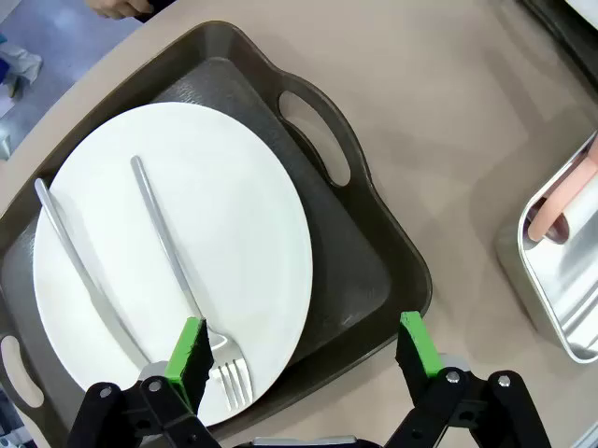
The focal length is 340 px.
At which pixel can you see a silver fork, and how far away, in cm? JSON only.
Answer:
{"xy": [176, 263], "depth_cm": 25.1}

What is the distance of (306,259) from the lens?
220mm

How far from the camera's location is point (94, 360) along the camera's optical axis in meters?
0.241

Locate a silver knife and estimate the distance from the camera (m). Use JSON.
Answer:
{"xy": [75, 254], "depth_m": 0.253}

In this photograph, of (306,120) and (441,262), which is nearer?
(441,262)

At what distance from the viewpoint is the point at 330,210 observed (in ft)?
0.807

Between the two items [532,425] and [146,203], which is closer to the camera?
[532,425]

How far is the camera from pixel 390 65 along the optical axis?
25.3 centimetres

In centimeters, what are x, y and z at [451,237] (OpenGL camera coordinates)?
(11.3, -0.6, -23.3)

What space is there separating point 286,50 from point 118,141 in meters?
0.164

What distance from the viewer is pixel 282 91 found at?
24.9 cm

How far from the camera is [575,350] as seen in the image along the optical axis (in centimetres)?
17.6

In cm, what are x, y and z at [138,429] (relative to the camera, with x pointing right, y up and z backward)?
(-5.1, -6.4, -8.7)

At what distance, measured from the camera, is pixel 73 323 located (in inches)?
9.73

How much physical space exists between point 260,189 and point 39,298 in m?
0.233

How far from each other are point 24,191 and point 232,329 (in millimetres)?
248

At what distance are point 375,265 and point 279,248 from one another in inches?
2.73

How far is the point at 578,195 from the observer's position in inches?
6.91
